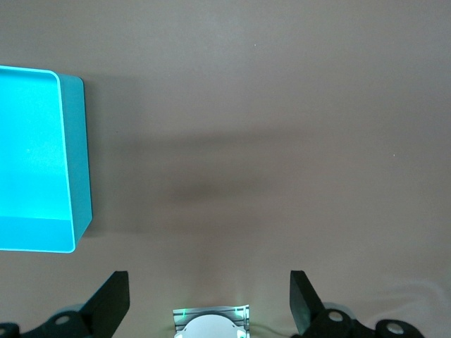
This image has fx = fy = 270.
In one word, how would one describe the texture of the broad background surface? Smooth
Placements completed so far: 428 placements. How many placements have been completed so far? A total of 428 placements have been completed so far.
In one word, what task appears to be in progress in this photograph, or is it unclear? Unclear
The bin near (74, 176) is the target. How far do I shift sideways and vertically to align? 261 mm left; 27 mm up
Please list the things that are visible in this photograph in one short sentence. A bright blue open container, two black gripper fingers and a partly visible white rounded object are in view against a grey-brown surface.
